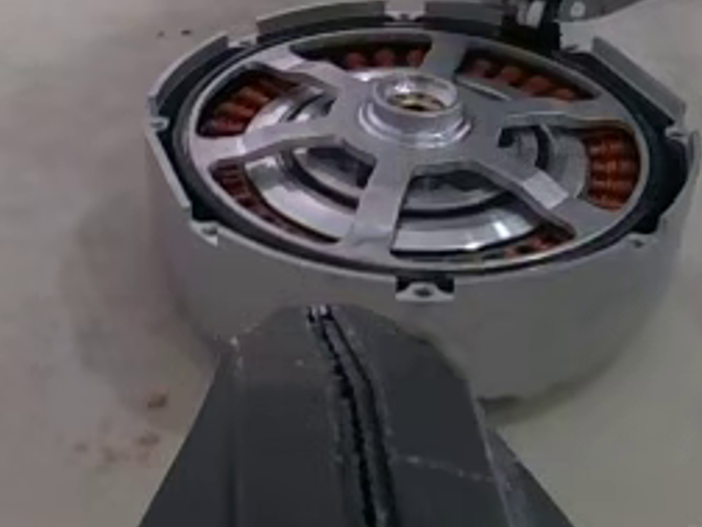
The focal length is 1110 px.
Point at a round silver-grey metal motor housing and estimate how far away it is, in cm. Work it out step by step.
Position in the image: (430, 174)
Endpoints: (148, 130), (679, 244)
Size in the image = √((679 − 148)² + (244 − 130)²) = 543 px
Physical size ≈ 9.1 cm
Depth = focal length × physical size / size in the image = 1110 × 9.1 / 543 = 18.6 cm
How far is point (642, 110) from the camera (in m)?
0.20
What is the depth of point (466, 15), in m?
0.22
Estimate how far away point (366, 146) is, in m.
0.19
